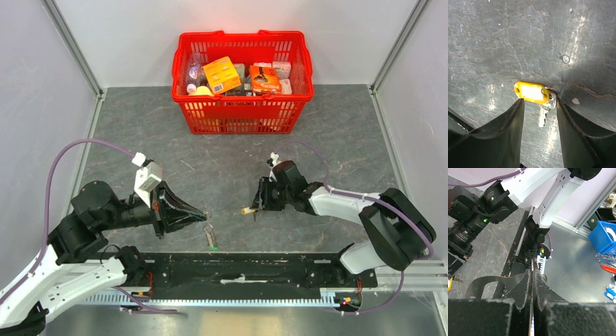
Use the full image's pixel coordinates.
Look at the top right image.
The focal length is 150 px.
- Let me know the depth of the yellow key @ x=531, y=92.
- Around 16.3 centimeters.
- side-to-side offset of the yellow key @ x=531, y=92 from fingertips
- 0.9 centimeters left.
